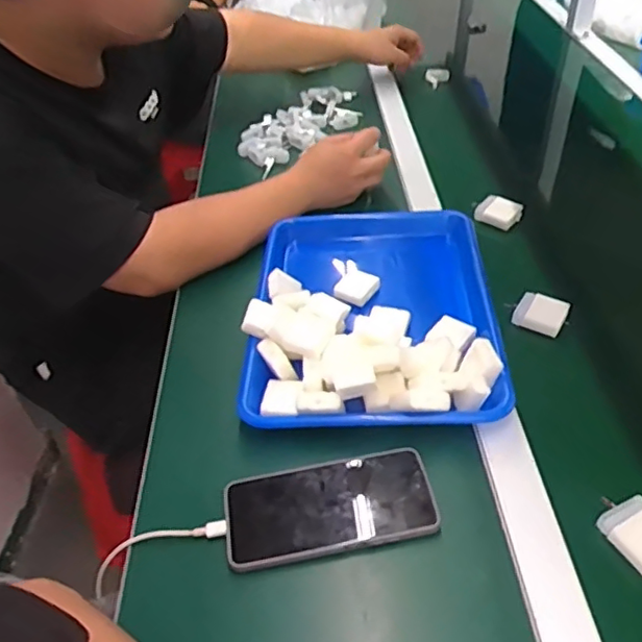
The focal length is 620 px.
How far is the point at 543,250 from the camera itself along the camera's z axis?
57.78 inches

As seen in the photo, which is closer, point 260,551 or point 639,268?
point 260,551

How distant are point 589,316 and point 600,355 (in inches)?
3.36

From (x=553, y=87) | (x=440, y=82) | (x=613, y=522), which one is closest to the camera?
(x=613, y=522)

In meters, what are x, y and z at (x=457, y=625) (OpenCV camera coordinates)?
(0.126, 0.283, 0.579)

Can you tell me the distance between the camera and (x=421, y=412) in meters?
0.527

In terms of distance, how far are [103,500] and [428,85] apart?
0.892m

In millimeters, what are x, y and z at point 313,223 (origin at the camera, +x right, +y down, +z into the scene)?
(-10, -119, 765)

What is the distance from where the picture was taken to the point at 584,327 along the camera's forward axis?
131.5cm

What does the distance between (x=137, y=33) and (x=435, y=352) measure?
542 millimetres

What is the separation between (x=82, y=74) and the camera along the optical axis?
2.224 feet

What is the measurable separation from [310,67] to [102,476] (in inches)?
30.76

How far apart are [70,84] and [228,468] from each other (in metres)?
0.440

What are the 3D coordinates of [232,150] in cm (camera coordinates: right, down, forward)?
(-13.1, -25.3, 92.7)

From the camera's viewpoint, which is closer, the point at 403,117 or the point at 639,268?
the point at 403,117

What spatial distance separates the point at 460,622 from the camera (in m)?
0.579

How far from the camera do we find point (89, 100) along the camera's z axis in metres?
0.704

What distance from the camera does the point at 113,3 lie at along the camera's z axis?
2.179ft

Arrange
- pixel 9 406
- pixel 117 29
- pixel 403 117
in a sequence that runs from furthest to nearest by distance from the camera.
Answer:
1. pixel 9 406
2. pixel 403 117
3. pixel 117 29

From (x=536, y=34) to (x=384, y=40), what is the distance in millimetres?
623

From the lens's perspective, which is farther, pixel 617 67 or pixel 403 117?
pixel 617 67

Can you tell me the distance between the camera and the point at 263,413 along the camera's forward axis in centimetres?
55.7

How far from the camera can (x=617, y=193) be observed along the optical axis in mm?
1325
